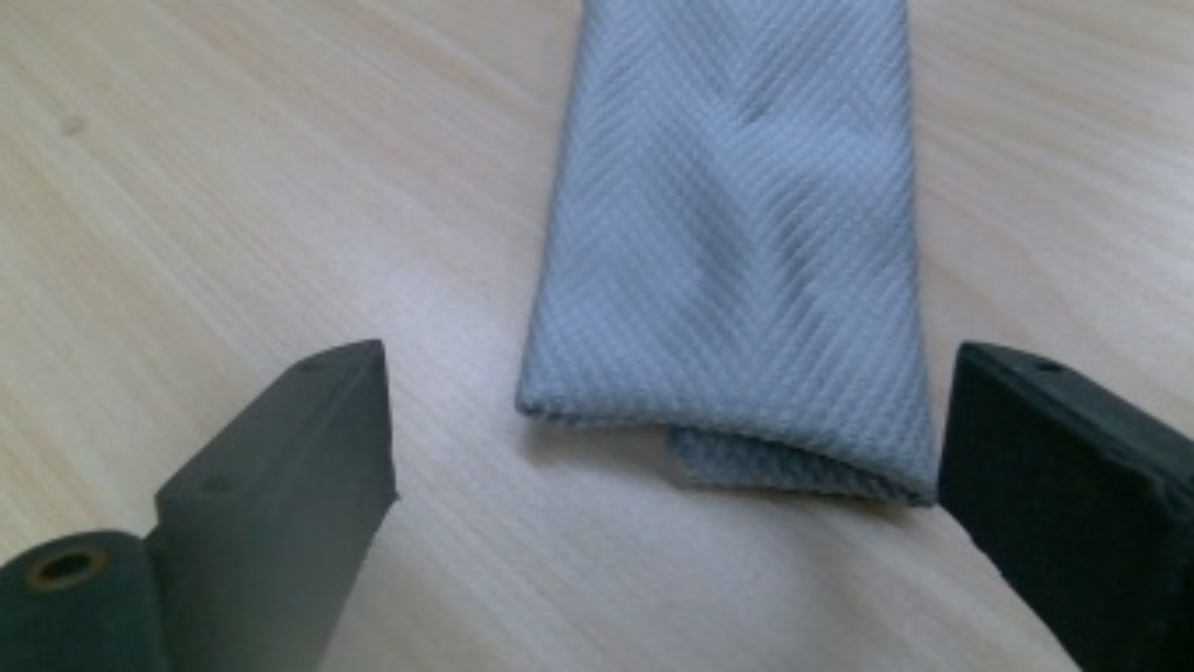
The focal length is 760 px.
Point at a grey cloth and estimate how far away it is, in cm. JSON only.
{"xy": [726, 313], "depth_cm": 13.3}
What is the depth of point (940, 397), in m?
0.143
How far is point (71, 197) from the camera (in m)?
0.165
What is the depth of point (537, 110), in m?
0.181
